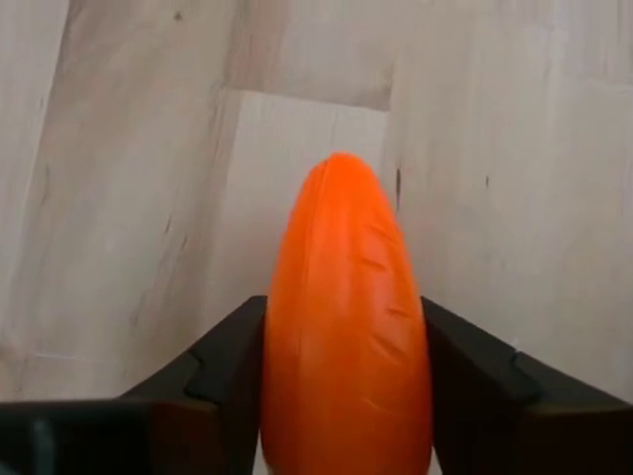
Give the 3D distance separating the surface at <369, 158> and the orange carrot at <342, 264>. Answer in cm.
3.9

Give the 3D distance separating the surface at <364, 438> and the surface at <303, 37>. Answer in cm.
10.0

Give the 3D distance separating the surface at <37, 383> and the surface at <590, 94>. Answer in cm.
17.1

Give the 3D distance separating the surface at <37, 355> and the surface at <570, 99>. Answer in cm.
16.2

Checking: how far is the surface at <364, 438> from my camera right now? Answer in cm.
8.1

